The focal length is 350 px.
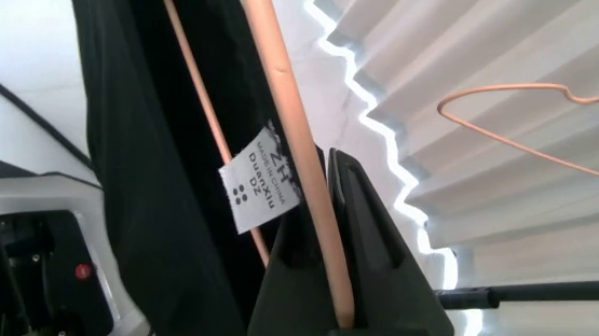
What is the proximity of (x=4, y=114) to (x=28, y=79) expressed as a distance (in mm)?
127

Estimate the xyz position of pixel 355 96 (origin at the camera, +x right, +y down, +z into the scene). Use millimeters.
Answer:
(247, -321, 1557)

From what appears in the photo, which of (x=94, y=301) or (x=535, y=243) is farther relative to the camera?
(x=535, y=243)

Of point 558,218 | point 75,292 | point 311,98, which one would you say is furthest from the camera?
point 311,98

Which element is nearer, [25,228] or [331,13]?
[25,228]

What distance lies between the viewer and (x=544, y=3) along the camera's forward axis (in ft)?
2.927

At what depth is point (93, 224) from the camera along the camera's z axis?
2.377 ft

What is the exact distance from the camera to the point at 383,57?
1491 millimetres

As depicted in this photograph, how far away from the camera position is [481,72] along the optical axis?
3.690 feet

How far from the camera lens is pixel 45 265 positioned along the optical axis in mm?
678

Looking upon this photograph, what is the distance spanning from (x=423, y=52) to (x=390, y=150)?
1.425ft

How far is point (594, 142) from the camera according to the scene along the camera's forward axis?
858 mm

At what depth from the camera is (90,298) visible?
670 mm

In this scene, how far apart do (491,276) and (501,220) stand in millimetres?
266

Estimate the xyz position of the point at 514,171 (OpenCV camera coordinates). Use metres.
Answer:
(0.675, 0.011, 1.093)

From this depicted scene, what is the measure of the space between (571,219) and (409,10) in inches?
34.73

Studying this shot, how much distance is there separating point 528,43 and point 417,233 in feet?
2.584

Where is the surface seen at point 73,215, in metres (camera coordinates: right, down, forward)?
(-0.465, 0.099, 0.708)

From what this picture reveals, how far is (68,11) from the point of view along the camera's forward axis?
1.105 metres

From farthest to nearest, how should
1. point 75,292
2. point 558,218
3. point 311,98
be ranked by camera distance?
point 311,98, point 558,218, point 75,292

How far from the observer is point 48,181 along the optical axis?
71.8 cm

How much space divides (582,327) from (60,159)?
5.443 ft

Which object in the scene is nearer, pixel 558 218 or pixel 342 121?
pixel 558 218
